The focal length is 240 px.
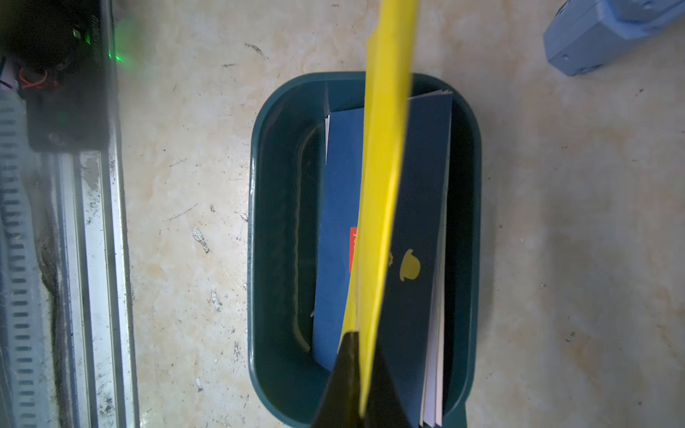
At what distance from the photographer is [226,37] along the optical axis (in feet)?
0.794

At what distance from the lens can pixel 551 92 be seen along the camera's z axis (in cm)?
23.1

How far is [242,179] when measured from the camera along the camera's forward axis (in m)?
0.244

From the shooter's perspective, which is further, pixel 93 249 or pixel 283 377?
pixel 93 249

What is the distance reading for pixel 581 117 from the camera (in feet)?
0.754

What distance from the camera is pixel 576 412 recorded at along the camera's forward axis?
235 mm

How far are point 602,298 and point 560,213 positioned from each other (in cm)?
8.8

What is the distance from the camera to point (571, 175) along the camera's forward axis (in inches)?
9.10

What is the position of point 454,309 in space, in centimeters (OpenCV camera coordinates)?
(7.8, 7.1, 18.3)

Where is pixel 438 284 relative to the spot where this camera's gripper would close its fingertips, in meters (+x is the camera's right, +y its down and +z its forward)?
(0.060, -0.001, 0.073)

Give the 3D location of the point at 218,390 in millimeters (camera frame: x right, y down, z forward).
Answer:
(-139, 176, 250)

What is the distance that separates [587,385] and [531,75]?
0.288 meters

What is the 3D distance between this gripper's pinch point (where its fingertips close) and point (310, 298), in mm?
153

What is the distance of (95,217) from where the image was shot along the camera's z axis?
25.2 centimetres

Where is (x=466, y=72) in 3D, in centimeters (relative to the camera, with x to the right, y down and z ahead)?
(11.1, -12.4, 23.3)

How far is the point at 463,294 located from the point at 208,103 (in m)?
0.287

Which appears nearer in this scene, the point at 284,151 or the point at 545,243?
the point at 284,151

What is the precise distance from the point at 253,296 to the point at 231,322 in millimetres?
99

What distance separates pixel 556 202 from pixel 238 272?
322 mm

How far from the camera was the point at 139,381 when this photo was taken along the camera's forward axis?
0.832 ft

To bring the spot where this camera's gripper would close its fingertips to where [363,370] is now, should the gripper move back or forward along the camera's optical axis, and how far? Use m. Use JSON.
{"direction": "back", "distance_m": 0.028}

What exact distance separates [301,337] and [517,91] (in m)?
0.308

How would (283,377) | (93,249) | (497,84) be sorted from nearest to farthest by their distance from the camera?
(283,377)
(497,84)
(93,249)

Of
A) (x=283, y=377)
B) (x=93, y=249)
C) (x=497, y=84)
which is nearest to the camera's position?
(x=283, y=377)

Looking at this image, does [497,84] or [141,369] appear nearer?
[497,84]

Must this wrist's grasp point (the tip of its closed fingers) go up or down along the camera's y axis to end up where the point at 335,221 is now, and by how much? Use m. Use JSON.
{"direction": "up", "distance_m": 0.041}

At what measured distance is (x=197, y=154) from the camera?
24.5 cm
